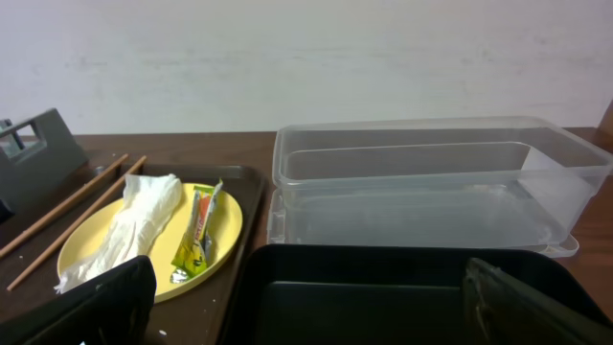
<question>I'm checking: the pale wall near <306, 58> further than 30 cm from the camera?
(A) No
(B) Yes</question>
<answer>(B) Yes</answer>
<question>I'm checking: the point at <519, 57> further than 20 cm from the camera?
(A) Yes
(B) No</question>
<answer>(A) Yes</answer>
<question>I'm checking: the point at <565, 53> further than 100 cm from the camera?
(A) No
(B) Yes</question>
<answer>(A) No</answer>
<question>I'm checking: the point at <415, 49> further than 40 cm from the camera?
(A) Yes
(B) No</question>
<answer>(A) Yes</answer>
